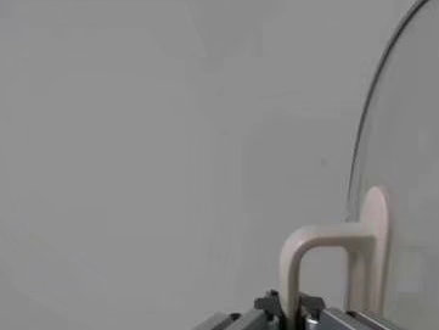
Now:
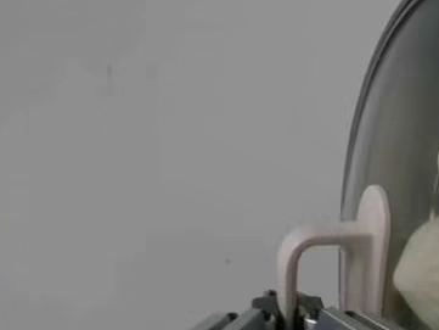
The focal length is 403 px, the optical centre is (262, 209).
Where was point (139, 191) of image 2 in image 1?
[248, 84]
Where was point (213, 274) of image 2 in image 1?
[314, 167]
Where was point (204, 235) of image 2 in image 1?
[308, 128]
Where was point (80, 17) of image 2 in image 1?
out of view
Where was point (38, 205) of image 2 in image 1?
[155, 98]
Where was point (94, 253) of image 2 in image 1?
[204, 145]
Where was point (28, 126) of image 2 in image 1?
[149, 22]
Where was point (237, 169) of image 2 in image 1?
[343, 62]
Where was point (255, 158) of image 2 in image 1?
[361, 51]
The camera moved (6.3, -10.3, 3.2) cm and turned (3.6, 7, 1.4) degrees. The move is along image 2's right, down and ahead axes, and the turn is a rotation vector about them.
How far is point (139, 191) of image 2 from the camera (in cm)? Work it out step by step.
Same point in image 1: (248, 84)
Lens distortion: small
Corrected for the turn = (248, 84) rotated by (-3.6, -7, -1.4) degrees = (196, 111)
Shift in y = 111 - 191 = -80 px
Pixels from centre = 111 - 209 = -98 px
Depth = (focal length · move down - pixels from centre · move ahead) / shift = (403 · (-10.3) - (-98) · 3.2) / (-80) = (-4150.9 - (-313.6)) / (-80) = -3837.3 / (-80) = 48.0 cm
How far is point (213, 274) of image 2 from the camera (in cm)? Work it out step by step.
Same point in image 1: (314, 167)
Lens distortion: small
Corrected for the turn = (314, 167) rotated by (-3.6, -7, -1.4) degrees = (264, 192)
Shift in y = 192 - 274 = -82 px
Pixels from centre = 192 - 209 = -17 px
Depth = (focal length · move down - pixels from centre · move ahead) / shift = (403 · (-10.3) - (-17) · 3.2) / (-82) = (-4150.9 - (-54.4)) / (-82) = -4096.5 / (-82) = 50.0 cm
